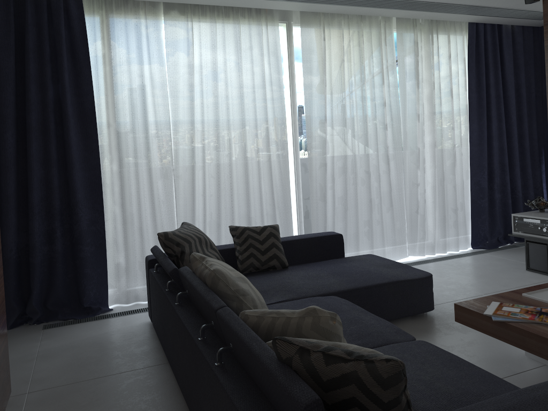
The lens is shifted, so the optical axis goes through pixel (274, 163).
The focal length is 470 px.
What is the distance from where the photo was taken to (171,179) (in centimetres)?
414

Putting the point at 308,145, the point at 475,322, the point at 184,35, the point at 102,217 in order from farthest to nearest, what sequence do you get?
1. the point at 308,145
2. the point at 184,35
3. the point at 102,217
4. the point at 475,322

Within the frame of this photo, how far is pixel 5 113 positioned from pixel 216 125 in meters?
1.66

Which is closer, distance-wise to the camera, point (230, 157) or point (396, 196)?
point (230, 157)

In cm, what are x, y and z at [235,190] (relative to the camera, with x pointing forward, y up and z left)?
(439, -26, 36)

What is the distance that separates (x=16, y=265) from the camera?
11.9 ft

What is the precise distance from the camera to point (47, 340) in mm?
3301

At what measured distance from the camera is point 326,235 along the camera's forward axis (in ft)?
13.1

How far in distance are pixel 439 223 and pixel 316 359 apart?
4.26 m

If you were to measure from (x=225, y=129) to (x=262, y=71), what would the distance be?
25.5 inches

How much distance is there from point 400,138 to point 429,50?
3.36 feet

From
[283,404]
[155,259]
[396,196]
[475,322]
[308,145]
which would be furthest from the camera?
[396,196]

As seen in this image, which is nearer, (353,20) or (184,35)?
(184,35)

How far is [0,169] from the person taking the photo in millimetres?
3582

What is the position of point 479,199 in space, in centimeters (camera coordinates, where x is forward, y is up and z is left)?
(536, -41, -233)

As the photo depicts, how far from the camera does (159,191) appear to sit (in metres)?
4.13

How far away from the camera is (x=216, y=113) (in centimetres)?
425

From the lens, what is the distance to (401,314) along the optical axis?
10.6 ft

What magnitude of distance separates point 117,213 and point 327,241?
1789mm

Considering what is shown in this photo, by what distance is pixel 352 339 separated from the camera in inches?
88.9

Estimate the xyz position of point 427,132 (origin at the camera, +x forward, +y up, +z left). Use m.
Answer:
(5.15, 0.34, -1.67)

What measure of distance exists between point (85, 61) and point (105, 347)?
2193 millimetres
